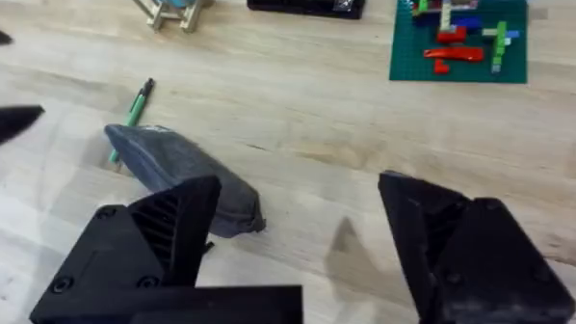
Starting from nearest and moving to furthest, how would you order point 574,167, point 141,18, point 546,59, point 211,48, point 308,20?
point 574,167 < point 546,59 < point 308,20 < point 211,48 < point 141,18

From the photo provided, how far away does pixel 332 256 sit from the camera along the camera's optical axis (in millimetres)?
424

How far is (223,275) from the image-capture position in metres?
0.457

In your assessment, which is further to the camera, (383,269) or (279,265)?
(279,265)

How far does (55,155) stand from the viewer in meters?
0.598

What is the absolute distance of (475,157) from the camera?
40.7 centimetres

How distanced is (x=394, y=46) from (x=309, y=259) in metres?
0.303

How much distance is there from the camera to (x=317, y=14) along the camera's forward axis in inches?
20.51

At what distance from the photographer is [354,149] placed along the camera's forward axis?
45.1cm

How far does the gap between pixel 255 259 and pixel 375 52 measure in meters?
0.320

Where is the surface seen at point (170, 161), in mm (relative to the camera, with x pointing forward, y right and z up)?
(433, -144, 1)

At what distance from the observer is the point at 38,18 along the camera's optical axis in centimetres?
71.2

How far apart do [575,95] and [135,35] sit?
0.656 metres

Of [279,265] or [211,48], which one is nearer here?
[279,265]

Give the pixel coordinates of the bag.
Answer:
(182, 175)

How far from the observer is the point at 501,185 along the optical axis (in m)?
0.391

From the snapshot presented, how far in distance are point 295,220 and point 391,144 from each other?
155 millimetres

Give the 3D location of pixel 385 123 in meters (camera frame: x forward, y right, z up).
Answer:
(0.448, 0.126, 0.049)
